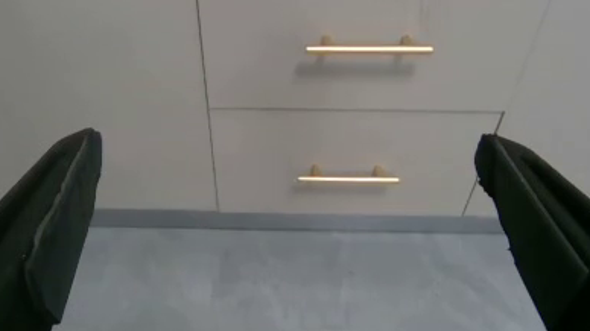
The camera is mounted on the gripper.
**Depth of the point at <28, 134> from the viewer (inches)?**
27.9 in

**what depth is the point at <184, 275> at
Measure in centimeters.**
79.6 cm

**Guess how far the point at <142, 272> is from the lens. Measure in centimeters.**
79.4 cm

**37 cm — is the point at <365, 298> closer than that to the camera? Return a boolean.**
False

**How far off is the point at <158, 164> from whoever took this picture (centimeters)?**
75.9 cm

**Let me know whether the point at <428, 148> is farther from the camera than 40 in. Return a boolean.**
False

